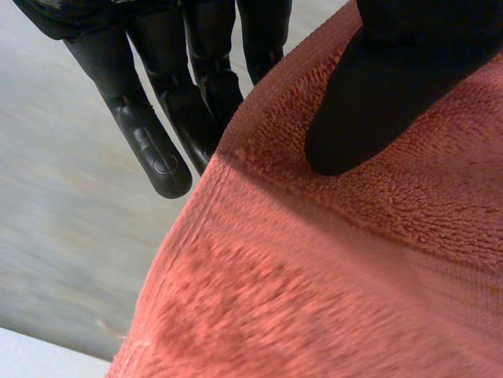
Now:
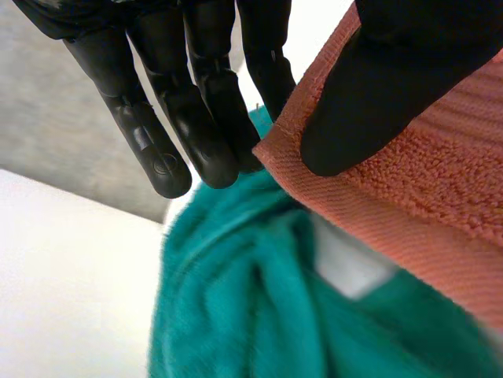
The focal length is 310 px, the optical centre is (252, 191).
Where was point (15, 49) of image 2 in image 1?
[131, 249]
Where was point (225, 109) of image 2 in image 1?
moved
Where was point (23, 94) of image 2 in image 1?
[132, 285]
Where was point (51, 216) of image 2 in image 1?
out of view
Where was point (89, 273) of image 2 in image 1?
out of view
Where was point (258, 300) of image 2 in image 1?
out of view
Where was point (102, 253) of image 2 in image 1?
out of view
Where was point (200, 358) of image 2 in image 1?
out of view
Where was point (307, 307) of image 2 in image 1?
out of view
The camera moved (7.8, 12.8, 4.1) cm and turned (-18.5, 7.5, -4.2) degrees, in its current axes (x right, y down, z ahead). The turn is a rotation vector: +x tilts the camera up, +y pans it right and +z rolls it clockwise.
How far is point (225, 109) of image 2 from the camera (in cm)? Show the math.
Same point in image 1: it moved, so can't triangulate
Depth ≈ 13.5 cm
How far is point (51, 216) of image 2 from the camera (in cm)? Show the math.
Same point in image 1: out of view, so can't triangulate
Depth ≈ 47.6 cm
